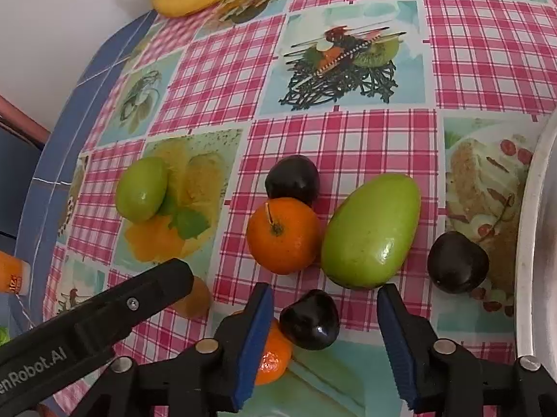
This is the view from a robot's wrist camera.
Taking the tangerine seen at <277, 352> as the fixed target, in which direction, right or left, must the mango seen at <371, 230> travel within the frame? Answer: left
To reach the tangerine, which vertical direction in the picture must the mango travel? Answer: down
Based on the image, is the mango less than 0.6 in across? Answer: Nope.
In this photo, which way must the orange seen at <283, 232> travel vertically to reach the tangerine: up or down? Answer: down
